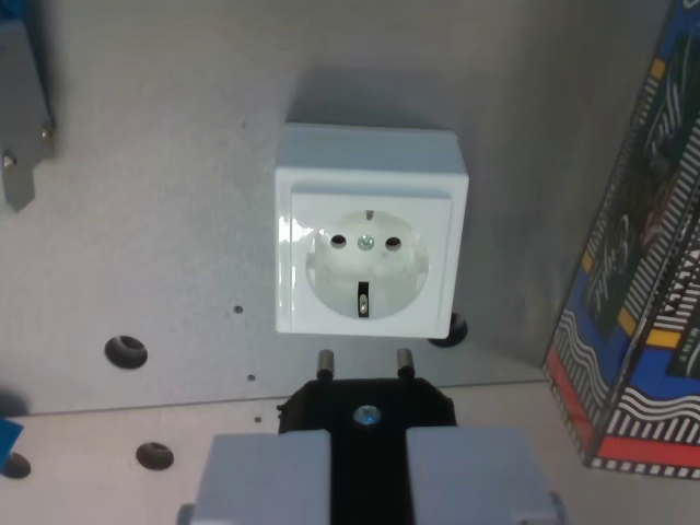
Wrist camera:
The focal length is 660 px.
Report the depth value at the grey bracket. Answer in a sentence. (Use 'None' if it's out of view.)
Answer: The grey bracket is at a depth of 22.0cm.
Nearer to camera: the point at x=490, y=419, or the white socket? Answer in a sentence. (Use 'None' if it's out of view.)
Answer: Looking at the point at x=490, y=419 and the white socket, the camera sits closer to the white socket.
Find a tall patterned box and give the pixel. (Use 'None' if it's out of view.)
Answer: x=645, y=306
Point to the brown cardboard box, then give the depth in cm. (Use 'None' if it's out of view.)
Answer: None
